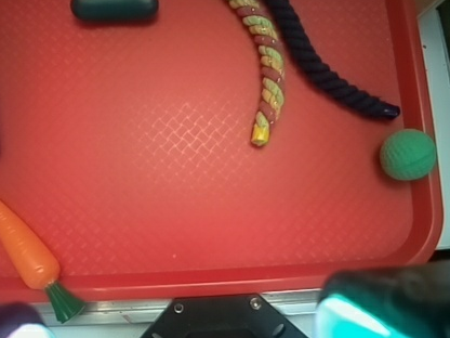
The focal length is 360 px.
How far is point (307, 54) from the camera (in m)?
0.294
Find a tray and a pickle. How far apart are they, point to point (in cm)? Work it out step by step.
Tray: pixel (186, 204), depth ≈ 29.5 cm
Pickle: pixel (116, 8), depth ≈ 29.1 cm
Difference in the image plane ≈ 17.3 cm
Depth difference = 29.5 - 29.1 = 0.4 cm
Distance = √(difference in the image plane² + depth difference²) = √(17.3² + 0.4²) = 17.3 cm
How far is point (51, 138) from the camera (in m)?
0.296
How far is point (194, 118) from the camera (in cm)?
30.1
